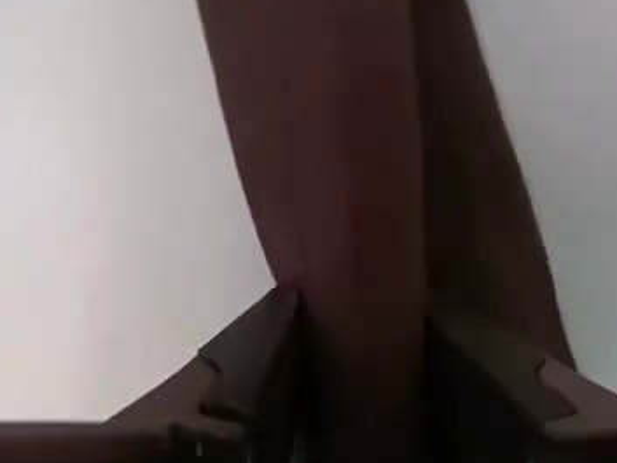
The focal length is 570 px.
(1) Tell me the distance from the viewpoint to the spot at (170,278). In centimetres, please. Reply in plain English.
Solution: The distance from the camera to the spot at (170,278) is 16.6 centimeters.
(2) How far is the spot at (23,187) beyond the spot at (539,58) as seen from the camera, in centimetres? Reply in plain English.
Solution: Taking the spot at (539,58) as the reference, the spot at (23,187) is farther away by 4.8 centimeters.
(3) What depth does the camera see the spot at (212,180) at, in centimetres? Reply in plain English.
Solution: The camera sees the spot at (212,180) at a depth of 16.0 centimeters.
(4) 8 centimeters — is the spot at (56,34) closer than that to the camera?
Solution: No
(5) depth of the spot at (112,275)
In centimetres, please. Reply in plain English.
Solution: Seen from the camera, the spot at (112,275) lies at a depth of 17.3 centimeters.
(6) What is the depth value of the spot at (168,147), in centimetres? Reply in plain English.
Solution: The spot at (168,147) has a depth from the camera of 16.4 centimeters.
